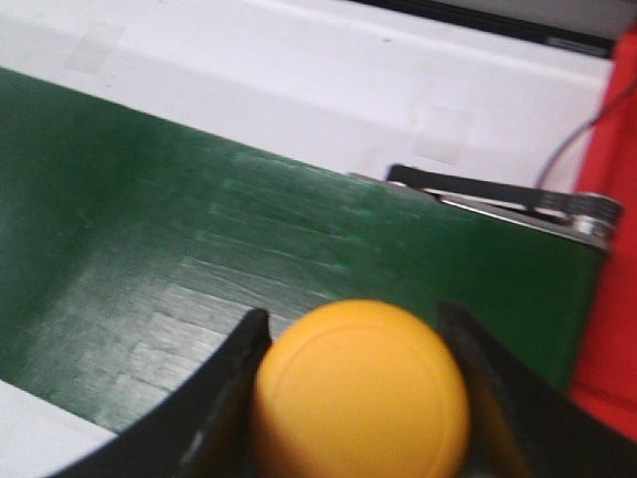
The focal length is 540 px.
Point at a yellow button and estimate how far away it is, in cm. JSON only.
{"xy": [361, 397], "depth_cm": 8.9}
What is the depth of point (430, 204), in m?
0.257
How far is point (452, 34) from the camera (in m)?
0.386
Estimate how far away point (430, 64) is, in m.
0.377
